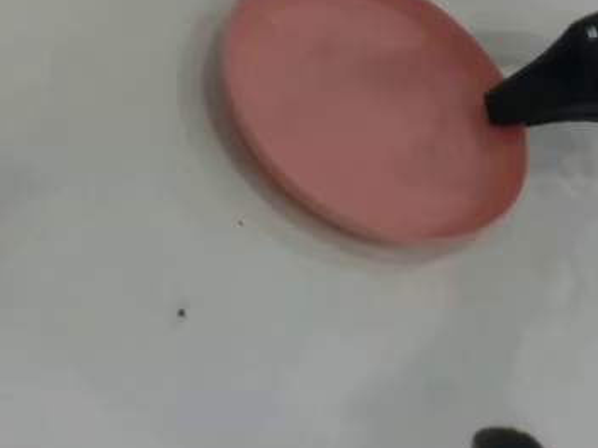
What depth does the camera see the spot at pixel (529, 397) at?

0.535 m

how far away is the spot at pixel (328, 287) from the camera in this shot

0.511 m

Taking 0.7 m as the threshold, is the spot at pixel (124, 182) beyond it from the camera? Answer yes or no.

No

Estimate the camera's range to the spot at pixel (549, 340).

0.564 m

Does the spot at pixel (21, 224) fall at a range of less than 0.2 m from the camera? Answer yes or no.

No

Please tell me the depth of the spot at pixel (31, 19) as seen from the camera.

0.537 m

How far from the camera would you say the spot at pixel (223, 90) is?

0.551 m

